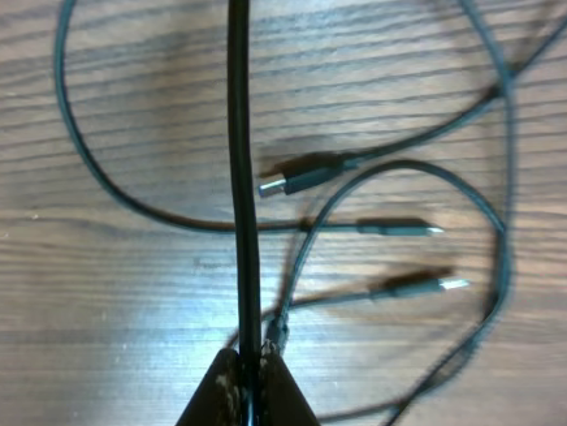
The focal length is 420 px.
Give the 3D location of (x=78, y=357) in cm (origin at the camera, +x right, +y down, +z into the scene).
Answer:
(-11.9, 8.4, 23.4)

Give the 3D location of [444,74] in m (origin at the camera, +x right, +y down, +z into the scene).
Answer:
(0.074, -0.064, 0.201)

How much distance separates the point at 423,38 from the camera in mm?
194

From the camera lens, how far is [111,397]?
0.811 feet

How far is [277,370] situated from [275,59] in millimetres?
147

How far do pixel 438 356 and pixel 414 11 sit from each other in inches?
7.61

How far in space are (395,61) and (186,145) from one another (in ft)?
0.339

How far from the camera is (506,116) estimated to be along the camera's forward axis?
21.2 centimetres

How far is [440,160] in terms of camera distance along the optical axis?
216 millimetres

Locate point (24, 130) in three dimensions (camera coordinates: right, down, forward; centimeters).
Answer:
(-12.0, -3.8, 18.7)

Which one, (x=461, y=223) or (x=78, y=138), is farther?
(x=461, y=223)

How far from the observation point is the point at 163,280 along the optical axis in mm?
222

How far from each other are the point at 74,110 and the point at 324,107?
0.115 metres

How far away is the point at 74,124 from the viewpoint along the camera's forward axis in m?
0.188

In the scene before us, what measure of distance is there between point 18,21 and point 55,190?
7.5cm

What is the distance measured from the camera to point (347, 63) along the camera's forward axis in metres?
0.194

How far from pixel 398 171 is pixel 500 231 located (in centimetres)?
6.8

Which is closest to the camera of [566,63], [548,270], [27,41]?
[27,41]

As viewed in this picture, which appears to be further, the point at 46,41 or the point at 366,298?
the point at 366,298

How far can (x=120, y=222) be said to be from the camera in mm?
208

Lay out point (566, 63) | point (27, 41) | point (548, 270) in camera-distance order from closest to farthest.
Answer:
point (27, 41) < point (566, 63) < point (548, 270)

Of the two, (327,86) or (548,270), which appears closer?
(327,86)

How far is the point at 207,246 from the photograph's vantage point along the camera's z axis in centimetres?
21.8
